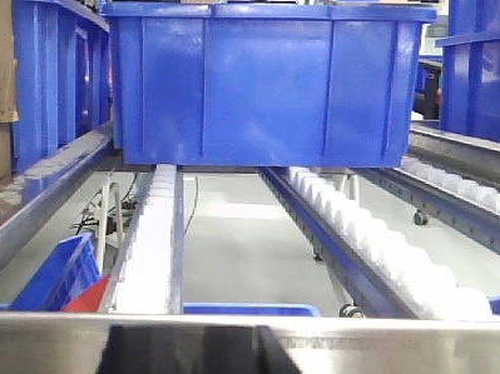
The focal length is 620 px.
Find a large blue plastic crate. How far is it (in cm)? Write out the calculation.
Pixel: (266, 75)
Opposite edges: (114, 83), (414, 83)
Apparent size = 414 − 114 = 300 px
True size ≈ 33.0 cm
Distance = focal length × true size ÷ apparent size = 620 × 33.0 ÷ 300 = 68.2 cm
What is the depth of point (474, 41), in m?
0.90
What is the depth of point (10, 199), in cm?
43.0
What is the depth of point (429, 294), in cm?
31.1
